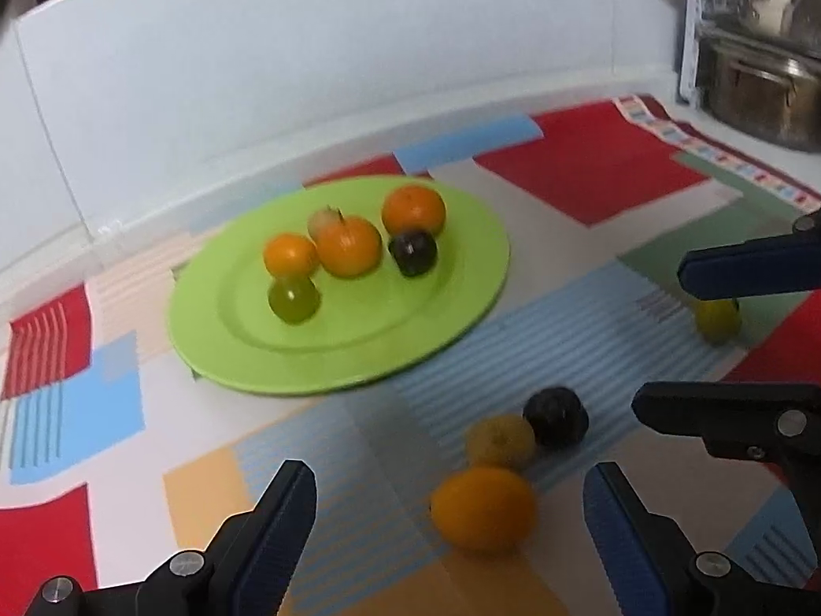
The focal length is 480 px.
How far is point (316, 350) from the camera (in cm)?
24.8
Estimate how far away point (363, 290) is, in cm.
28.8
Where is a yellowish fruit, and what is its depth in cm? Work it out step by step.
Location: (483, 507)
Opposite edges: (430, 510), (535, 510)
Apparent size = 535 - 430 = 105 px
Real size ~ 3.7 cm
Distance = focal length * real size / apparent size = 480 * 3.7 / 105 = 16.9 cm
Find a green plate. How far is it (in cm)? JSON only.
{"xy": [378, 323], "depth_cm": 26.6}
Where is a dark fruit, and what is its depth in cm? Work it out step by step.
Location: (557, 419)
Opposite edges: (542, 390), (571, 445)
Apparent size = sqrt((571 - 542)**2 + (445 - 390)**2) = 62 px
Real size ~ 2.6 cm
Distance = focal length * real size / apparent size = 480 * 2.6 / 62 = 20.1 cm
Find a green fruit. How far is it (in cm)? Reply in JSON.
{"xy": [719, 323], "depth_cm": 22.8}
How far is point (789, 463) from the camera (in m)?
0.084
